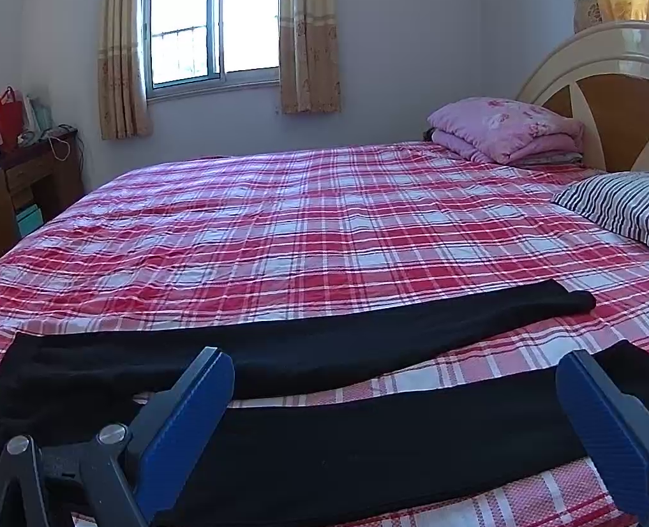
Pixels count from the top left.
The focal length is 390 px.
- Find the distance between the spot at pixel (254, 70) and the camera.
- about 89.3 inches
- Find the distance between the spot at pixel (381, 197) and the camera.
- about 38.7 inches
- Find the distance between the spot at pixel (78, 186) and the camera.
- about 93.4 inches
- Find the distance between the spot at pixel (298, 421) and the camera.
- about 14.1 inches
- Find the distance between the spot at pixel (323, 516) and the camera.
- about 10.4 inches
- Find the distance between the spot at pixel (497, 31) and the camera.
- about 71.7 inches
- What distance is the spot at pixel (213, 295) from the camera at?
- about 24.2 inches
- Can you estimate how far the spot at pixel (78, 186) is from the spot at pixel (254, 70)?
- about 58.7 inches
